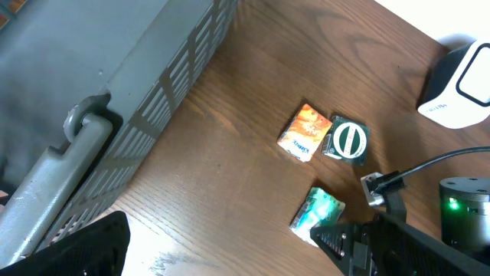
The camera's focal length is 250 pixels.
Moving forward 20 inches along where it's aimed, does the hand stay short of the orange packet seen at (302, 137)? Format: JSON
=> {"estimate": false}
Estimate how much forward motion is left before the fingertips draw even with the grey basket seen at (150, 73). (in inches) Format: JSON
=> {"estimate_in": 4}
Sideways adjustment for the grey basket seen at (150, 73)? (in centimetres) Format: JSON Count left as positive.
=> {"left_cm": 7}
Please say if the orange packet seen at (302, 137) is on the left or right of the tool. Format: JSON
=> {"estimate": "right"}
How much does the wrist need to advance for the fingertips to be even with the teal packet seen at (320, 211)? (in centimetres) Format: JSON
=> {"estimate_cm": 21}
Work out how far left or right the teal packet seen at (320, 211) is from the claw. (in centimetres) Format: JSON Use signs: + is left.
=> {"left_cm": -11}
